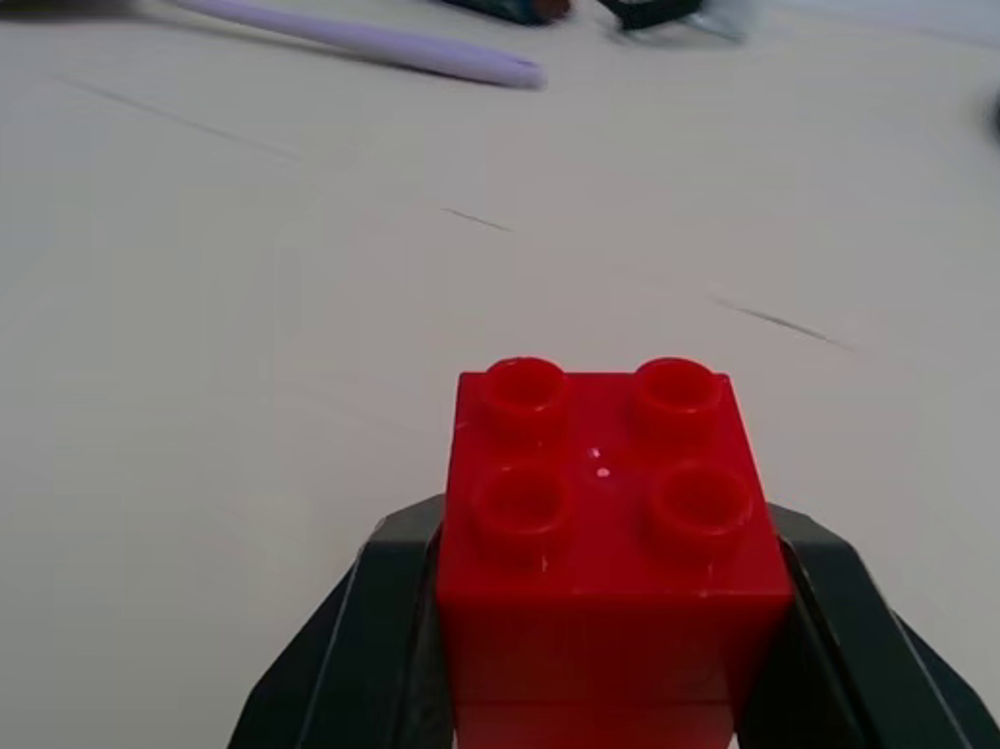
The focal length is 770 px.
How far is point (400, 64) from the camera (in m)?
0.394
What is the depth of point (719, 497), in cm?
7.1
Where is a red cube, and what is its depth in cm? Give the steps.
Position in the image: (614, 580)
Opposite edges: (439, 565), (782, 565)
Apparent size = 782 − 439 = 343 px
True size ≈ 3.1 cm
Depth = focal length × true size / apparent size = 770 × 3.1 / 343 = 7.0 cm
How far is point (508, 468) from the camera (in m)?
0.072
